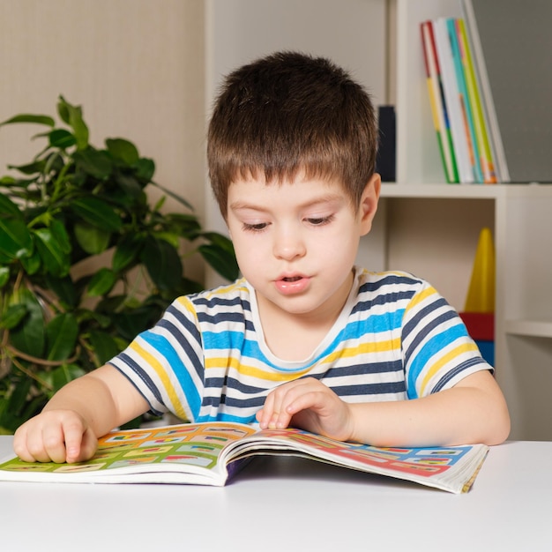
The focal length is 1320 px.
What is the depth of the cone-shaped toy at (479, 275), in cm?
173.6
